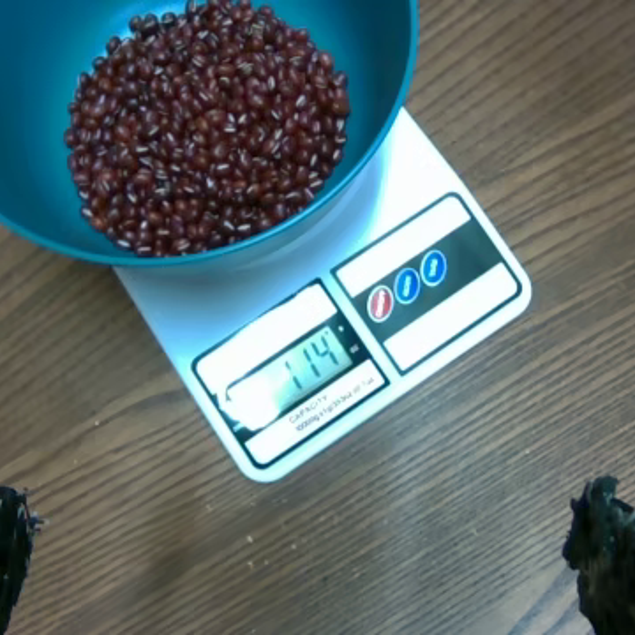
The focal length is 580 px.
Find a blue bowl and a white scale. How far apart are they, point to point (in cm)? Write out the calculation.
Blue bowl: pixel (7, 52), depth: about 22.0 cm
White scale: pixel (300, 336), depth: about 24.9 cm
Difference in the image plane: about 15.9 cm
Depth difference = 24.9 - 22.0 = 2.9 cm
Straight-line distance = sqrt(difference in the image plane^2 + depth difference^2) = sqrt(15.9^2 + 2.9^2) = 16.2 cm
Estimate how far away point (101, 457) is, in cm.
26.1
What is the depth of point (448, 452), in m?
0.256
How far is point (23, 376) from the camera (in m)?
0.270
